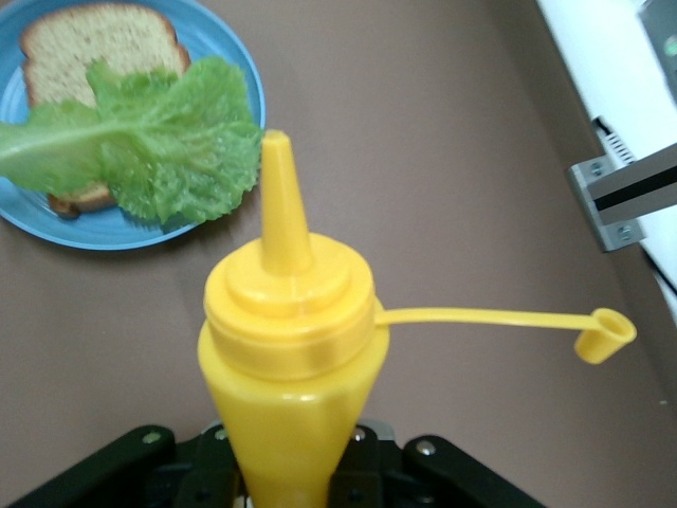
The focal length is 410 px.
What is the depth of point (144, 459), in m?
0.102
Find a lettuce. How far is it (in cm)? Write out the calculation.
Pixel: (172, 142)
Edge pixels: (131, 74), (131, 213)
Span in the image = 213 - 74 = 139 px
True span ≈ 9.9 cm
Distance from the camera = focal length · true span / span in the image = 410 · 9.9 / 139 = 29.2 cm
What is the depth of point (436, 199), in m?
0.347
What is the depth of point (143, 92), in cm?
28.3
